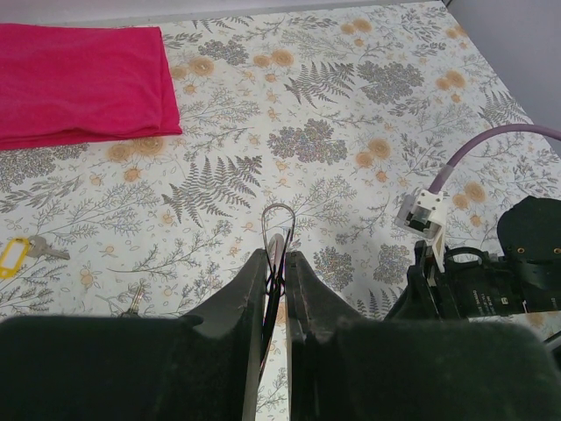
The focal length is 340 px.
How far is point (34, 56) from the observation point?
47.3 centimetres

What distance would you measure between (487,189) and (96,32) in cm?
69.3

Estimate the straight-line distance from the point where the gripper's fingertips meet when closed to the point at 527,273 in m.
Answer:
0.245

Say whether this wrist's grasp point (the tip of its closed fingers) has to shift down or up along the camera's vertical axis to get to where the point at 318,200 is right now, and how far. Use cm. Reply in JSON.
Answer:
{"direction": "up", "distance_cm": 4.0}

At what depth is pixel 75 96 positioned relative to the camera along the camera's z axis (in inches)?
18.28

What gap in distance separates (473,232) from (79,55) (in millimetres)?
663

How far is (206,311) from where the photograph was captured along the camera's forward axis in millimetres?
80

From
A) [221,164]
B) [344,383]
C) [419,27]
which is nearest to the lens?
[344,383]

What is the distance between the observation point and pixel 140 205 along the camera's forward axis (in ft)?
1.462

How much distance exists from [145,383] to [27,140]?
53.0cm

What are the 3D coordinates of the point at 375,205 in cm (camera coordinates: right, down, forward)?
(14.3, -1.5, 52.5)

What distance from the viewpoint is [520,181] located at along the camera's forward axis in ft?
2.019

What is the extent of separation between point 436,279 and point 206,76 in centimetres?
45.7

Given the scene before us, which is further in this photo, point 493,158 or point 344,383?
point 493,158

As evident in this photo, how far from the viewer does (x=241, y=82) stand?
1.854 ft

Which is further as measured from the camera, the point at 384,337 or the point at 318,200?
the point at 318,200

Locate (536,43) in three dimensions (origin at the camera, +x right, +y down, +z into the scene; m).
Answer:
(0.516, -0.350, 0.687)

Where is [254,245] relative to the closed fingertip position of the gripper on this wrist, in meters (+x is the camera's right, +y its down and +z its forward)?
(-0.034, 0.021, 0.308)

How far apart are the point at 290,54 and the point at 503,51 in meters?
0.494

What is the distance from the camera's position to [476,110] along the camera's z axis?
2.190ft

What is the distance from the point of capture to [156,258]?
0.423 m

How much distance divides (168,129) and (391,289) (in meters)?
0.389

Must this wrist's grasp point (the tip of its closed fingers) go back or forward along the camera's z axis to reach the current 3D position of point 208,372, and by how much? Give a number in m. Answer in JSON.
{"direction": "back", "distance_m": 0.106}

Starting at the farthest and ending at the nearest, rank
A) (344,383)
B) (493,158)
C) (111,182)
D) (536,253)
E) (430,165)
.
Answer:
(493,158)
(430,165)
(111,182)
(536,253)
(344,383)

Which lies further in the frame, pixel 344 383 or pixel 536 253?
pixel 536 253

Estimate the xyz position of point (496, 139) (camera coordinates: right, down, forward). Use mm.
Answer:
(408, -143, 643)

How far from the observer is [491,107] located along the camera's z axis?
681mm
